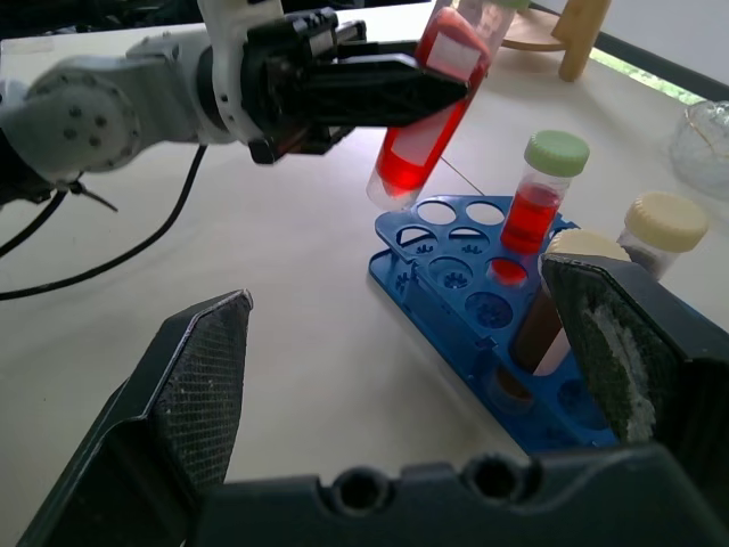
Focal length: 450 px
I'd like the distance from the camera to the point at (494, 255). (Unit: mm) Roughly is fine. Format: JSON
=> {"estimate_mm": 285}
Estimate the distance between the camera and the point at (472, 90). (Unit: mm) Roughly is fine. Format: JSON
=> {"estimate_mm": 201}
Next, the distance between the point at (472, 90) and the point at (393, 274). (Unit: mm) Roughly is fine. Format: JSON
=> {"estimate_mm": 152}
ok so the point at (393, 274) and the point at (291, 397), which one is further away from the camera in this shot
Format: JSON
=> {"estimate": "point at (393, 274)"}
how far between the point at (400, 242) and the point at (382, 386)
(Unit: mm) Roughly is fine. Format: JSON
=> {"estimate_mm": 94}
